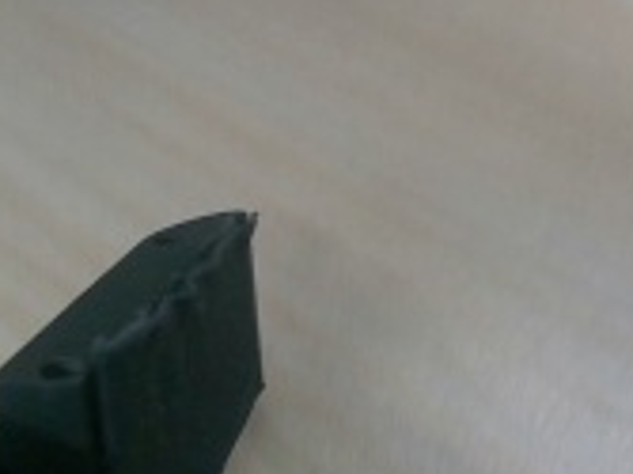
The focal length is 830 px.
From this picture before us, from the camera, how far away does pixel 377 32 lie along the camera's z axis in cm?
14.3

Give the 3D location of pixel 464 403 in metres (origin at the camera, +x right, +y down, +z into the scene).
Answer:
(0.020, 0.022, 0.109)

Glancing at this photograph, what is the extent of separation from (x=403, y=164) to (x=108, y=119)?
49 millimetres

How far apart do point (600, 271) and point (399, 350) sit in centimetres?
3.1

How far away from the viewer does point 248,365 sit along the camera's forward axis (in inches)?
3.54

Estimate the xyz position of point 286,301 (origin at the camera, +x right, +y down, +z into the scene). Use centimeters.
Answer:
(-0.4, 0.9, 12.1)

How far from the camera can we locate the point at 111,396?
6.6 centimetres

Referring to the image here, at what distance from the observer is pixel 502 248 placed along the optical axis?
0.119 metres

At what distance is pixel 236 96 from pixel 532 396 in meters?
0.069

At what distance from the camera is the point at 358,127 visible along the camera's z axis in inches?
5.26

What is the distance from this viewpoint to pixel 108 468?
0.066 meters

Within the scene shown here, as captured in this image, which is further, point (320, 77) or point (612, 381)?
point (320, 77)

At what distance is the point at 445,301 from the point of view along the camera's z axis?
11.7 centimetres

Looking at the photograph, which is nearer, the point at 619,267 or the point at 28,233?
the point at 619,267

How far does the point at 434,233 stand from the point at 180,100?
49mm

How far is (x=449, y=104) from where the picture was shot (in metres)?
0.133

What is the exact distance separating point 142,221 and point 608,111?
7.4cm

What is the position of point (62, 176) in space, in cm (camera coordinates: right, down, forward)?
(-3.8, -1.0, 13.9)

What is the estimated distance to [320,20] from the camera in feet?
0.479

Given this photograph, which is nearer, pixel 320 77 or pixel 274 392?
pixel 274 392
